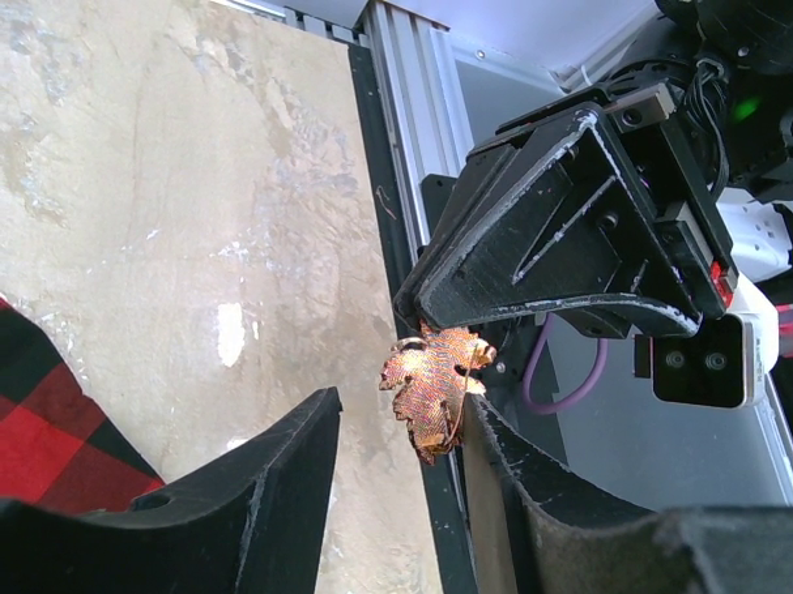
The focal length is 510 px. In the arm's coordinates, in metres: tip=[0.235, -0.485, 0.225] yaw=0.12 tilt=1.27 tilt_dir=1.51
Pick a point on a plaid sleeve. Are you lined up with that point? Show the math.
Plaid sleeve: pixel (68, 462)
Going straight down, the gripper lands at: (398, 401)
Error right in the picture ≈ -0.087 m
Error up in the picture ≈ -0.005 m
Picture right, in the arm's axes = (cos(yaw), sin(yaw)) = (cos(0.12), sin(0.12)) = (0.993, 0.120)
Picture up, in the arm's axes = (-sin(yaw), cos(yaw)) = (-0.120, 0.993)
Move = error right × picture right + error up × picture up = -0.087 × (0.993, 0.120) + (-0.005) × (-0.120, 0.993) = (-0.086, -0.015) m
New position = tip + move = (0.235, -0.485) + (-0.086, -0.015) = (0.149, -0.500) m
Length of the move = √((-0.086)² + (-0.015)²) = 0.087 m
Lined up (within 0.02 m)? 0.087 ≥ 0.02, so no
